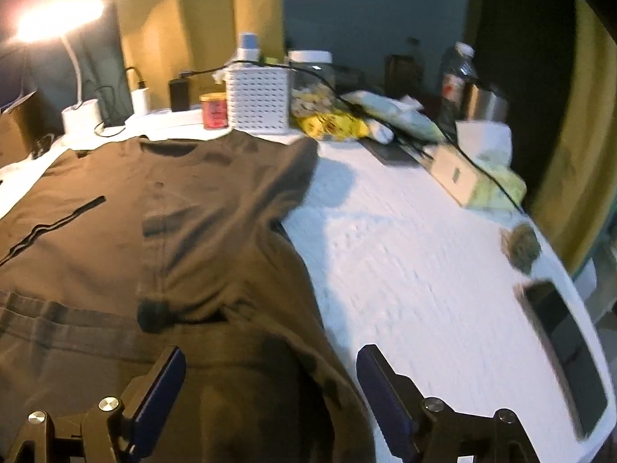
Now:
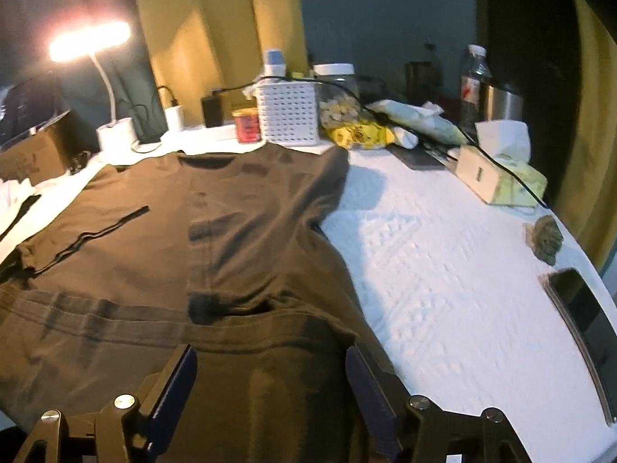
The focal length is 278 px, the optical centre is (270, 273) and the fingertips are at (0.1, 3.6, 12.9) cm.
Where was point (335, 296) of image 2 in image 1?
[293, 307]
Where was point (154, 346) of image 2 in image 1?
[103, 356]
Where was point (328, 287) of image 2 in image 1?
[287, 296]
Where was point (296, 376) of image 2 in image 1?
[249, 399]
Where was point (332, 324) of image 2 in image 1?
[290, 342]
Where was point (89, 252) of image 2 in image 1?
[43, 247]
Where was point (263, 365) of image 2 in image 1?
[214, 383]
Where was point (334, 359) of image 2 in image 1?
[290, 381]
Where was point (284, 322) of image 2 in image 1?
[236, 338]
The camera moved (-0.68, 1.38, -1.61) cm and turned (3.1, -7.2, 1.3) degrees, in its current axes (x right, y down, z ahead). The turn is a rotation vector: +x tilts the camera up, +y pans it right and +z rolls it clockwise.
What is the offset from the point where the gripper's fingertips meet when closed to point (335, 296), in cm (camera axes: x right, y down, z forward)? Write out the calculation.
Match in image 1: (293, 307)
Lens distortion: small
Without the rotation = (293, 307) rotated by (-3.1, 7.2, -1.3) degrees = (330, 322)
Shift in y = 322 - 296 = 26 px
Pixels from centre = 322 - 273 = 49 px
Depth = (focal length * move down - pixels from centre * move ahead) / shift = (278 * 1.38 - 49 * (-1.61)) / 26 = (383.64 - (-78.89)) / 26 = 462.53 / 26 = 17.8 cm
Right of the camera = (x - centre x) * depth / focal length = (335 - 270) * 17.8 / 278 = 4.2 cm
Down from the camera = (y - centre y) * depth / focal length = (296 - 273) * 17.8 / 278 = 1.5 cm
From the fingertips = (right, down, depth) - fingertips = (4.2, 1.5, 17.8) - (0.1, 3.6, 12.9) = (4.1, -2.1, 4.9) cm
Between the fingers? no
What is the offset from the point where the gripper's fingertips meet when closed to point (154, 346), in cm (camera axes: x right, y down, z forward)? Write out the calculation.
Match in image 1: (103, 356)
Lens distortion: too large to triangulate
Depth: about 17.5 cm
Right of the camera: about -8.0 cm
Down from the camera: about 5.0 cm
From the fingertips = (right, down, depth) - fingertips = (-8.0, 5.0, 17.5) - (0.1, 3.6, 12.9) = (-8.1, 1.4, 4.6) cm
Between the fingers? no
